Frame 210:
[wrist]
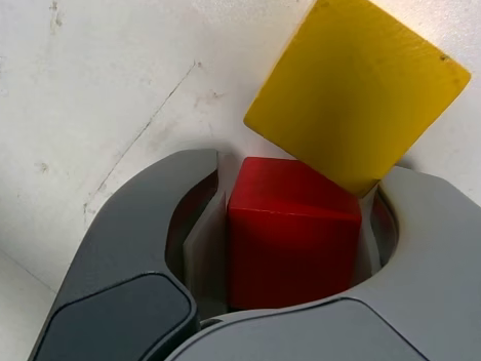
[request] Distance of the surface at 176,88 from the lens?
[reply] 14.4 cm
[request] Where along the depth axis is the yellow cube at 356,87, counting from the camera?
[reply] 10.0 cm
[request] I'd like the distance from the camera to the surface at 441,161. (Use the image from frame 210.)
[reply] 14.2 cm
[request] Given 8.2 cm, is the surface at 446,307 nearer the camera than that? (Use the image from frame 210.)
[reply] yes
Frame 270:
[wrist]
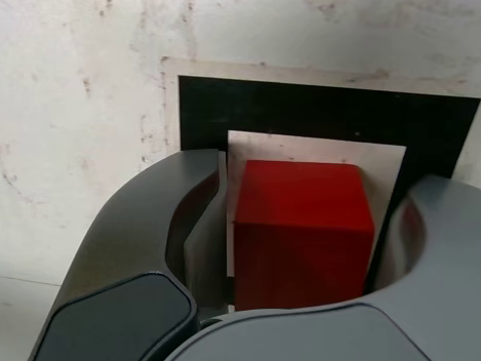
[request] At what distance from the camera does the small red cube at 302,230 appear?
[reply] 11.4 cm
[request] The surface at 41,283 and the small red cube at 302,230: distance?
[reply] 15.1 cm
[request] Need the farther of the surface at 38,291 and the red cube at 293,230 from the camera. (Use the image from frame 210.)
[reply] the surface at 38,291
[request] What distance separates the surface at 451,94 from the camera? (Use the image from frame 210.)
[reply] 9.8 cm
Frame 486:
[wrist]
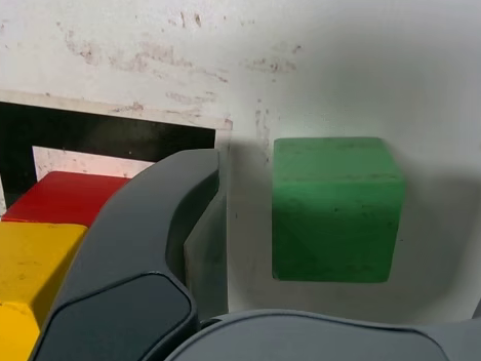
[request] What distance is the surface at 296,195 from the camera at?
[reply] 11.8 cm
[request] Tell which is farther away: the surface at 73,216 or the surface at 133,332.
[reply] the surface at 73,216
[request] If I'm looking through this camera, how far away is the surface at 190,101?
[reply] 15.9 cm
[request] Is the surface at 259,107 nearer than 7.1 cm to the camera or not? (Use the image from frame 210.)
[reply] no
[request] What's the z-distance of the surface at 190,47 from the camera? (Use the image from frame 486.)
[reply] 14.9 cm
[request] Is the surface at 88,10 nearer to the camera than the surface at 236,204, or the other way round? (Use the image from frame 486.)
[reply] the surface at 88,10
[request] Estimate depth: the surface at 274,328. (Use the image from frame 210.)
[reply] 6.1 cm
